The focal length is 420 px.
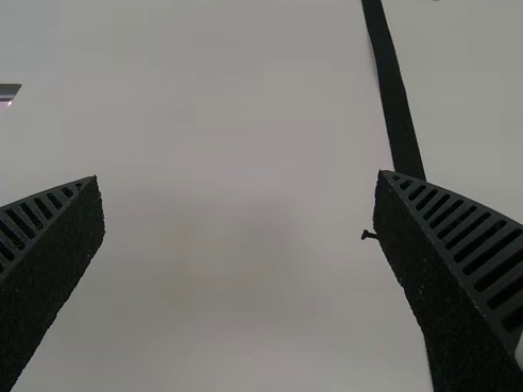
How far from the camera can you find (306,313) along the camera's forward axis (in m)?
0.277

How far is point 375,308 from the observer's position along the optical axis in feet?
0.914

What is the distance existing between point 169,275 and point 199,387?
0.256 feet

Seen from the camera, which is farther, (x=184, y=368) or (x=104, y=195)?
(x=104, y=195)

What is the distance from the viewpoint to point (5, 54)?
1.470 feet

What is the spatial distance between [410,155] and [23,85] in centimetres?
38.0

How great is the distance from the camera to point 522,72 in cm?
42.3

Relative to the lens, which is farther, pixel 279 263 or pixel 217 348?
pixel 279 263

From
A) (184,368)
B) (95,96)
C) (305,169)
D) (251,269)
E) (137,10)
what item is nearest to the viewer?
(184,368)

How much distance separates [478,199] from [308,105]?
168 mm

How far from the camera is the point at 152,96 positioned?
405 mm

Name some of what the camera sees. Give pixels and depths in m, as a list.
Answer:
- black strip (391, 84): 0.410 m

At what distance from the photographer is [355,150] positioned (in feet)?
1.184

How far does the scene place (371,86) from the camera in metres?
0.410

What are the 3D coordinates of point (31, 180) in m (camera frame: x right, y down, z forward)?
(-0.191, -0.012, 0.345)

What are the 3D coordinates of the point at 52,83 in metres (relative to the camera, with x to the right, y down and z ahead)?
(-0.211, -0.114, 0.419)

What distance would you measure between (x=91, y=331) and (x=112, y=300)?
2.3 centimetres

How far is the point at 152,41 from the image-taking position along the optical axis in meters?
0.459
